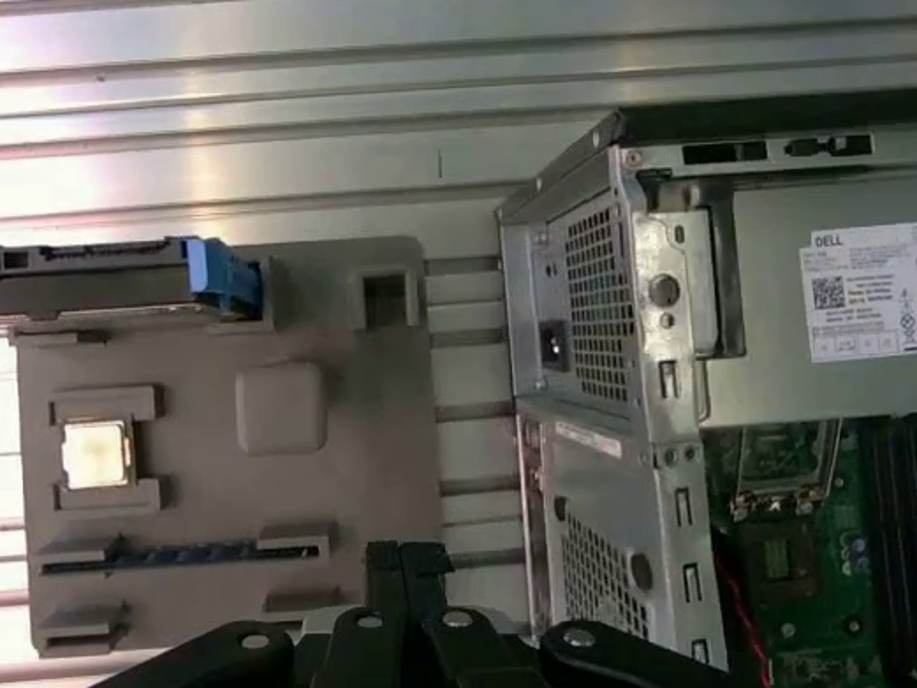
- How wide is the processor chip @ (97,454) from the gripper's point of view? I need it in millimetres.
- Approximately 35 millimetres
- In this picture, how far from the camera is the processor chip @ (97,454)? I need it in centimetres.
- Approximately 35 centimetres
